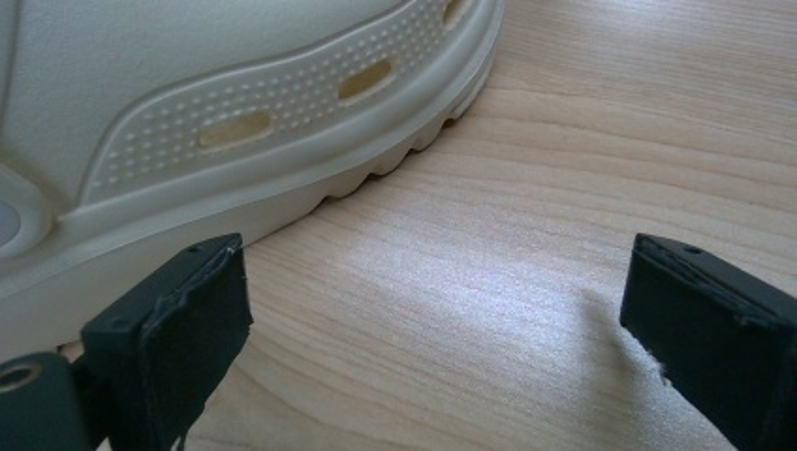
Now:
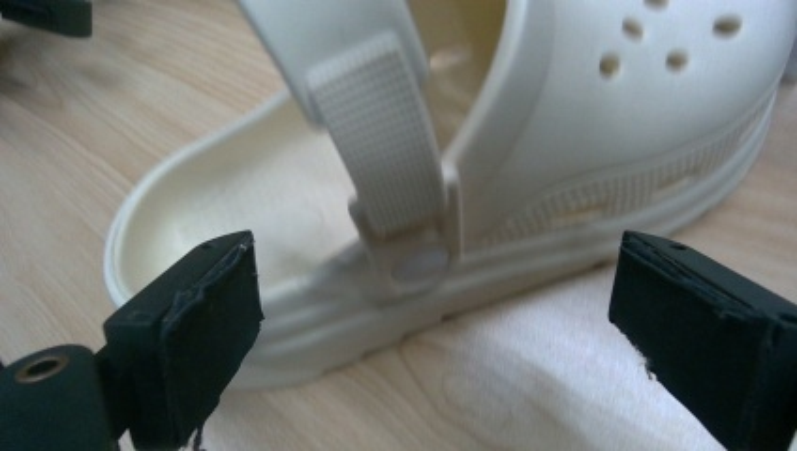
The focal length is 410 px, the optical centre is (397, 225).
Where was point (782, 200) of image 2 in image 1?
[537, 100]
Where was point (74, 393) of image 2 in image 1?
on the gripper
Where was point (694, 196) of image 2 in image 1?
[406, 102]
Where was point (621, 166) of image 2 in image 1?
[252, 66]
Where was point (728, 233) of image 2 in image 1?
[480, 145]
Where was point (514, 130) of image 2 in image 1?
[2, 17]
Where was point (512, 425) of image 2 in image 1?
[221, 408]
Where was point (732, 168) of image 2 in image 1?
[451, 64]
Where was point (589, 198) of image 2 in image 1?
[233, 114]
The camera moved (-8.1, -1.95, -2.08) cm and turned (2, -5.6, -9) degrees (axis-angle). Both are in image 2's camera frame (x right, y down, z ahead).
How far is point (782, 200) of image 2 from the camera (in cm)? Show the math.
In image 1: (537, 100)
Lens distortion: small
With the camera's turn undone = (537, 100) rotated by (-2, 5.6, 9) degrees = (599, 138)
Parallax in x = 599 - 782 = -183 px
Pixels from centre = 599 - 397 = 202 px
Depth = (focal length × move right - pixels from centre × move ahead) / parallax = (410 × (-8.1) - 202 × (-2.08)) / (-183) = (-3321 - (-420.16)) / (-183) = -2900.84 / (-183) = 15.9 cm
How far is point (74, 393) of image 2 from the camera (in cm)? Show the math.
In image 1: it moves with the camera, so can't triangulate
Estimated depth ≈ 5.2 cm
